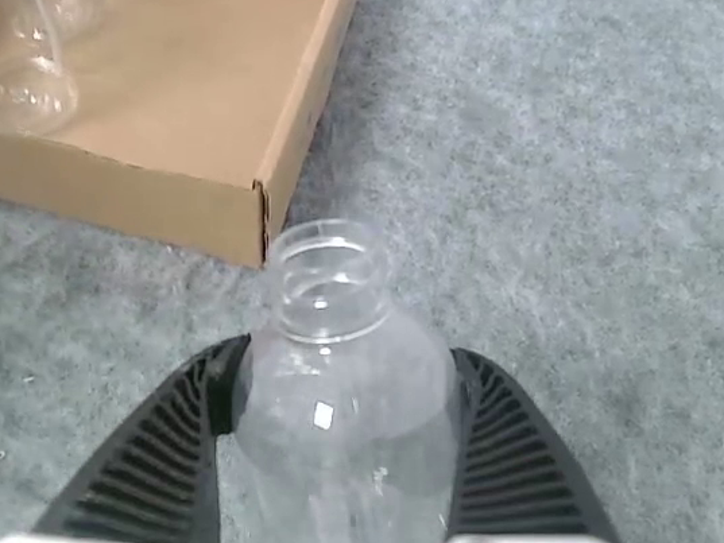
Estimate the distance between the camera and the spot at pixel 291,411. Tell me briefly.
Approximately 126 millimeters.
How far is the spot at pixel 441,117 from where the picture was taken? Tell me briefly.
Roughly 283 millimeters.
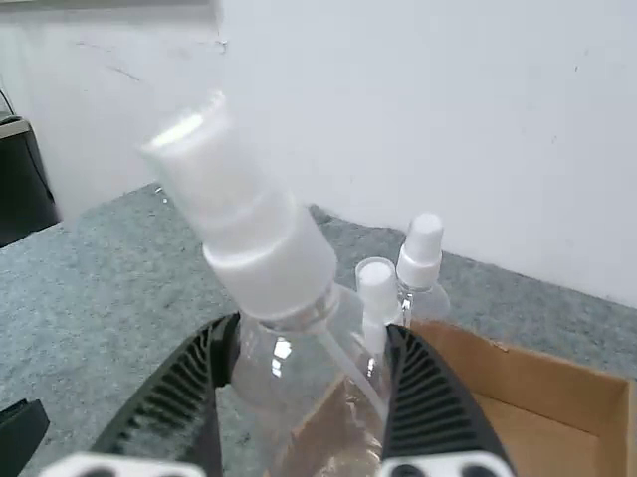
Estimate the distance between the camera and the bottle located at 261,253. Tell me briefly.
Approximately 90 millimeters.
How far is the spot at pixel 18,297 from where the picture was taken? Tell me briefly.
Roughly 459 millimeters.
